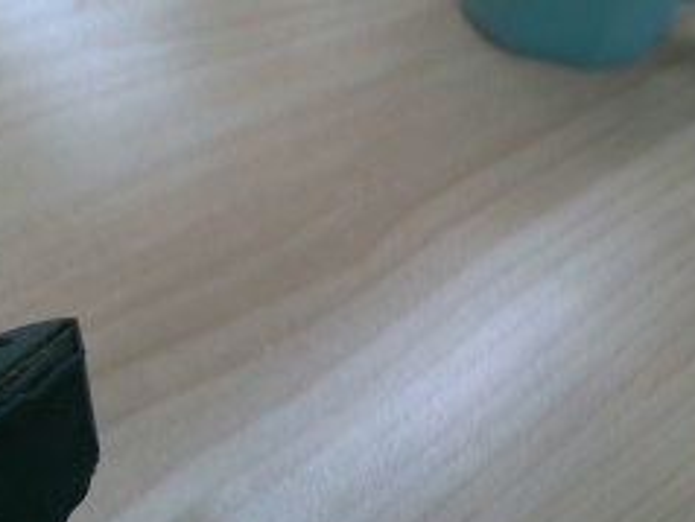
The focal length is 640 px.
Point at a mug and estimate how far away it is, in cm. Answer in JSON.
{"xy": [582, 33], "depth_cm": 19.5}
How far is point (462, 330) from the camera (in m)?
0.15
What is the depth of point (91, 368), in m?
0.14
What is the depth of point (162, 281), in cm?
15.6
